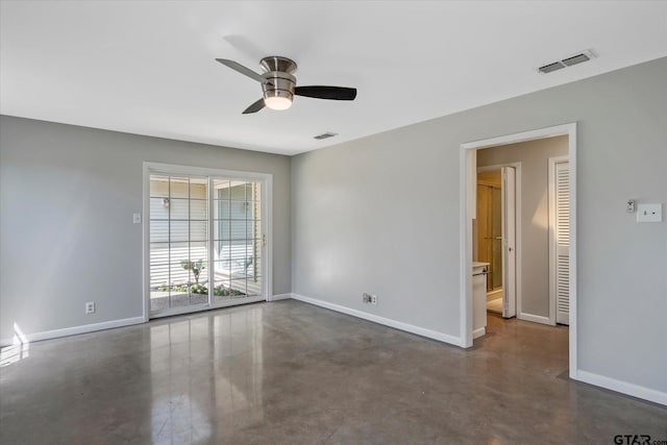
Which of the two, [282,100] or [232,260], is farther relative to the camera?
[232,260]

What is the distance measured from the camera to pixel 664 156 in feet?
8.43

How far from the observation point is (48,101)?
347 centimetres

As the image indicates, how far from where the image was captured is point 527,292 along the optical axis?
484cm

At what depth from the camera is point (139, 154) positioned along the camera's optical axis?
4.78m

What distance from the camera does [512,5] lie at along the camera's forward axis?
6.41 ft

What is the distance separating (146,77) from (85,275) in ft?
9.20

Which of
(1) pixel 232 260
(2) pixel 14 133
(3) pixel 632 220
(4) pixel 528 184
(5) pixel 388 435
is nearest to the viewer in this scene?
(5) pixel 388 435

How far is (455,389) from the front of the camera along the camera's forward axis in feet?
9.37

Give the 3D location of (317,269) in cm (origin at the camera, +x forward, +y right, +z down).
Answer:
(581, -26, 77)

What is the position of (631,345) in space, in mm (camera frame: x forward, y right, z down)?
(2717, 2273, 940)

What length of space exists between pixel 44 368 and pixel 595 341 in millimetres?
4854

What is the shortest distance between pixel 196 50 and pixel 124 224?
121 inches

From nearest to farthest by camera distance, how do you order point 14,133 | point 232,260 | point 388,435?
point 388,435 < point 14,133 < point 232,260

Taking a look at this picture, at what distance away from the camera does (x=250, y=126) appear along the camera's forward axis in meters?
4.37

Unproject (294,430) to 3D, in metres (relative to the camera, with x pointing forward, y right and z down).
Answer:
(2.31, -0.25, 1.36)

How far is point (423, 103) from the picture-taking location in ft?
11.7

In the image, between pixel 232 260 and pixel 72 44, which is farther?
pixel 232 260

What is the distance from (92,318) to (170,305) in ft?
3.22

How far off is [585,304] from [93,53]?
13.9 ft

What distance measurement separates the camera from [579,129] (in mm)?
2971

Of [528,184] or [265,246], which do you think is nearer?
[528,184]

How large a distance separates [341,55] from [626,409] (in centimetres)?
323
